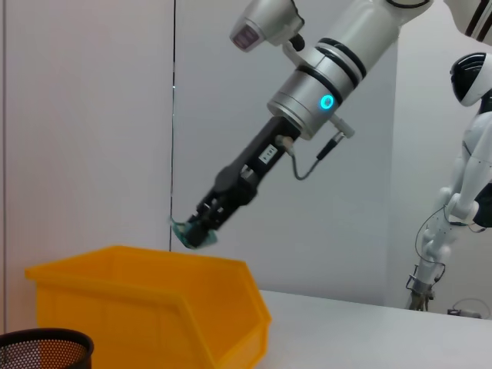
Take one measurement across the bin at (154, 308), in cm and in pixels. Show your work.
Physical span ≈ 23.8 cm
Opposite edges: (35, 307), (266, 307)
Apparent span = 266 - 35 = 231 px
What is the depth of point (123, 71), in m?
0.73
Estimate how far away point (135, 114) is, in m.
0.77
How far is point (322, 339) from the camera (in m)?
0.63
